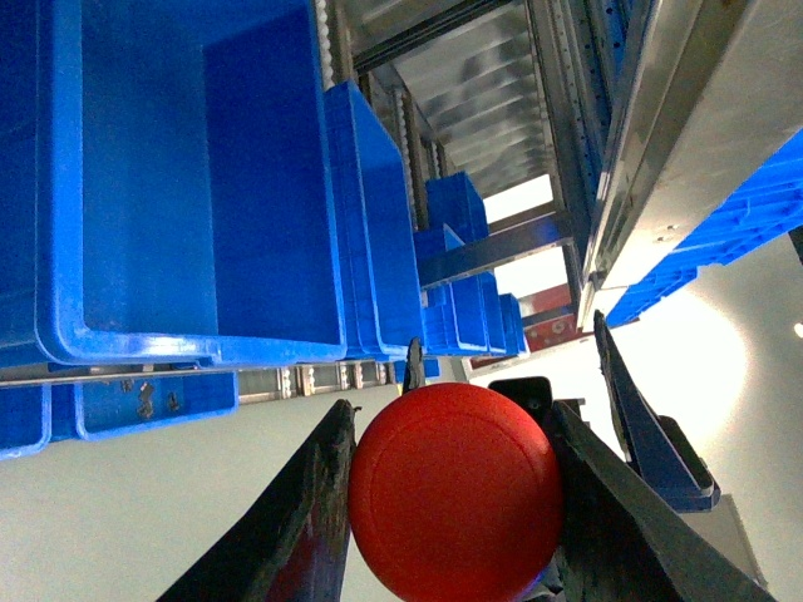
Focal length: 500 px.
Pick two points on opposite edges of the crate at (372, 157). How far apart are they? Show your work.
True size ≈ 42.6 cm
Edge pixels: (364, 99), (386, 359)
Apparent size = √((386 - 364)² + (359 - 99)²) = 261 px
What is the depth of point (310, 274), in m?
0.60
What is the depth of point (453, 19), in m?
1.36
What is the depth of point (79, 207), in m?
0.27
